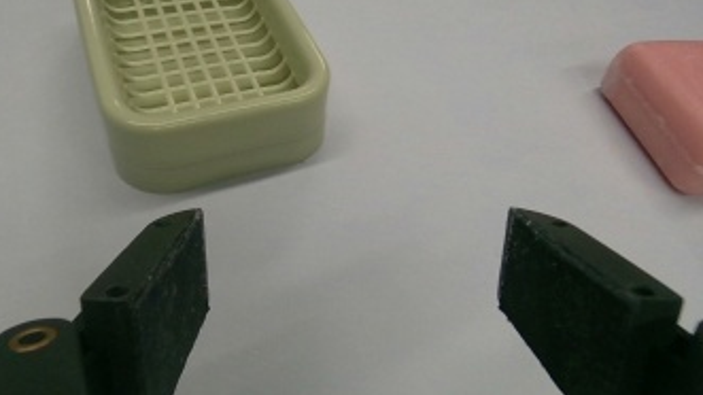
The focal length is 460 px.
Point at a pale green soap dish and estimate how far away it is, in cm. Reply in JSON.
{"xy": [211, 69], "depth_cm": 19.3}
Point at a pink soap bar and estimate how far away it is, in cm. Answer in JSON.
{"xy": [678, 90], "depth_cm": 20.0}
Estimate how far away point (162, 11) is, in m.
0.21
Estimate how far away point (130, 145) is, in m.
0.16
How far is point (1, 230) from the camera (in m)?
0.16
